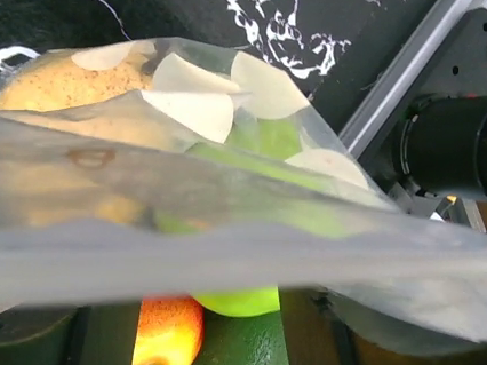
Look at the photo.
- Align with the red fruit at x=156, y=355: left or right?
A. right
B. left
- B
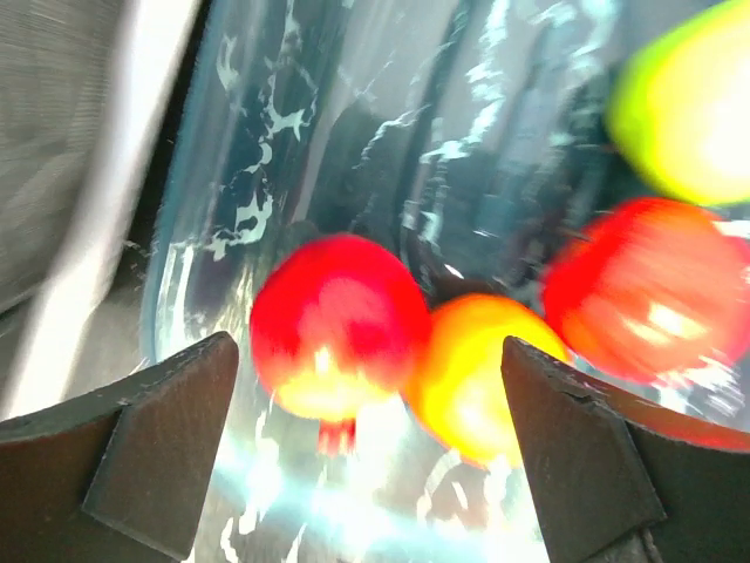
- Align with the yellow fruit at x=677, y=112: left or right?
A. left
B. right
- B
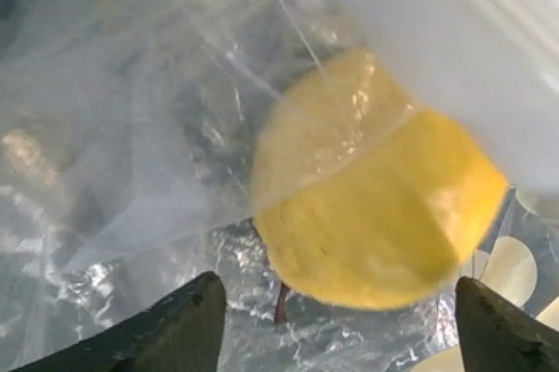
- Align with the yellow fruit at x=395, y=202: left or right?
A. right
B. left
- A
